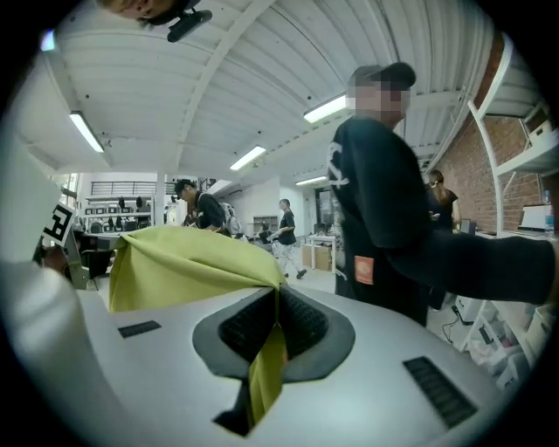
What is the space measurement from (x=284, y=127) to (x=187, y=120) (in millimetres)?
1686

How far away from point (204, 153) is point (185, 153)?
0.489m

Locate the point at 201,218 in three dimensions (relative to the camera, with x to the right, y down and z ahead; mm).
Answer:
(-712, -16, 1119)

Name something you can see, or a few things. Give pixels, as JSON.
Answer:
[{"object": "tablecloth", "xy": [188, 265]}]

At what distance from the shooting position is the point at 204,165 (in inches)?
137.35

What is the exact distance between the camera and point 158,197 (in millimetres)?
2923

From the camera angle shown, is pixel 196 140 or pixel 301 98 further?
pixel 196 140

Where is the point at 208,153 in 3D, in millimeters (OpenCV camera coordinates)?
(-1744, -1673, 2855)

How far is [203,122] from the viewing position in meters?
1.803

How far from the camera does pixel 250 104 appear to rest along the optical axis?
1590 mm

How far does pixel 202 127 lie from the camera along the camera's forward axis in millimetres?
1936

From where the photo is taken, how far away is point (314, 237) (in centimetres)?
270.2

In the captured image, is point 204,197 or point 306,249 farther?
point 306,249

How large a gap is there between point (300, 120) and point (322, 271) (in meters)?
2.982

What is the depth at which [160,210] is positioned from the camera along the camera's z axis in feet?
9.691

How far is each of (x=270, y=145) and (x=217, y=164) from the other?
1775 mm

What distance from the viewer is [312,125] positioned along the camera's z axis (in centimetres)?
212.7
